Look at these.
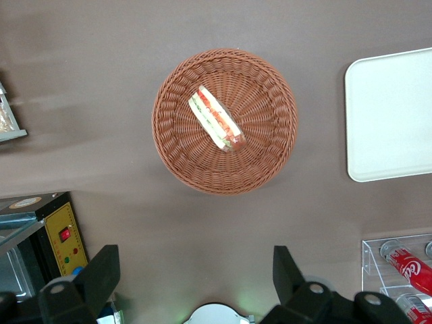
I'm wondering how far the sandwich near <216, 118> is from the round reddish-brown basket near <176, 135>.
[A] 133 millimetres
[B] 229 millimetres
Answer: [A] 133 millimetres
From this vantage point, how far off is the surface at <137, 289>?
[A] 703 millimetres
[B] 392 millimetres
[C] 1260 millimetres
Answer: [A] 703 millimetres
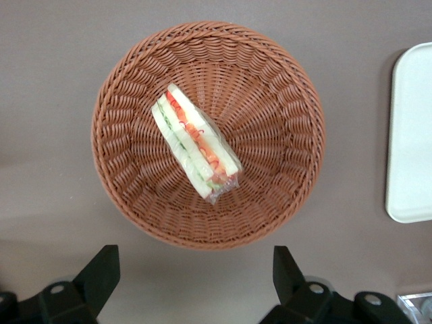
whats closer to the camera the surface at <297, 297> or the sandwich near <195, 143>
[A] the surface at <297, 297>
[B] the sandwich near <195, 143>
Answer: [A] the surface at <297, 297>
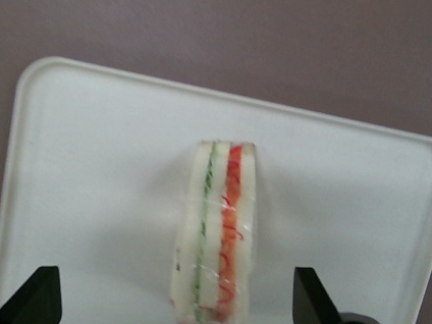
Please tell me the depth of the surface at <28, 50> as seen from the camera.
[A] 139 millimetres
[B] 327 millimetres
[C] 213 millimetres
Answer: [B] 327 millimetres
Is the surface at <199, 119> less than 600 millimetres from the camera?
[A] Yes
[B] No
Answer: [A] Yes
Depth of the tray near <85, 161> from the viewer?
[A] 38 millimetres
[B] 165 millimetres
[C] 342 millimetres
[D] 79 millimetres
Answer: [C] 342 millimetres
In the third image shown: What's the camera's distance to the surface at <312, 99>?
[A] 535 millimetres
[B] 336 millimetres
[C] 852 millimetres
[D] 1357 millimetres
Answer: [B] 336 millimetres
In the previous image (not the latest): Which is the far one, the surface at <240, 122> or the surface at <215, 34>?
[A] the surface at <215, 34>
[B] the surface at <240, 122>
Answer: [B] the surface at <240, 122>
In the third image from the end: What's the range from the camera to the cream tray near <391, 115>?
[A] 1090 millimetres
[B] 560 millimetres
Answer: [B] 560 millimetres
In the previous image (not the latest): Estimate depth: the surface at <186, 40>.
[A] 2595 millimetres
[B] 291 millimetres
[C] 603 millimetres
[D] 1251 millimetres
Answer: [B] 291 millimetres
